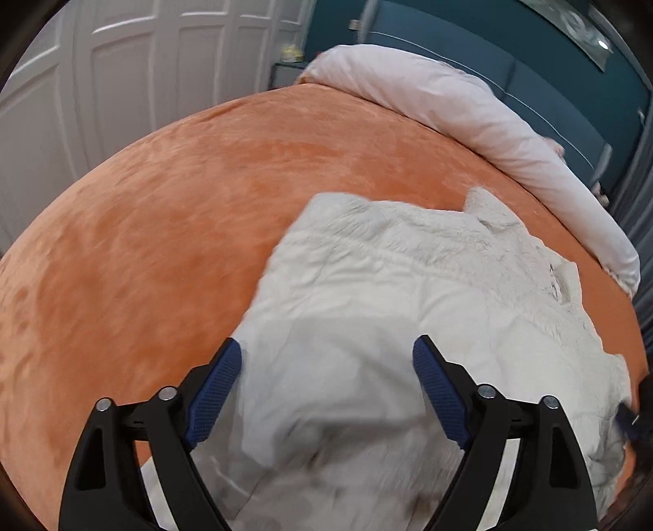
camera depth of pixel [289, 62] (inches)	49.5
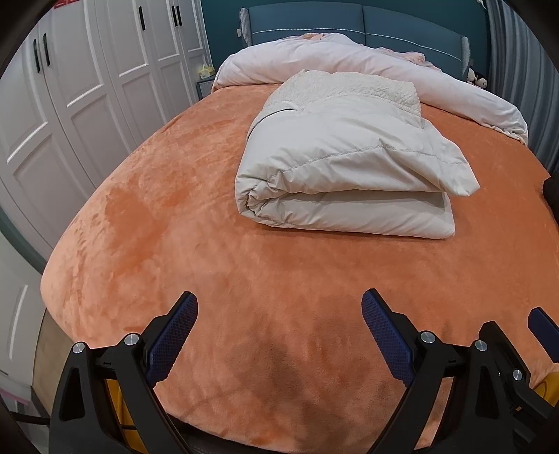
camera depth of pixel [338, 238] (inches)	10.6
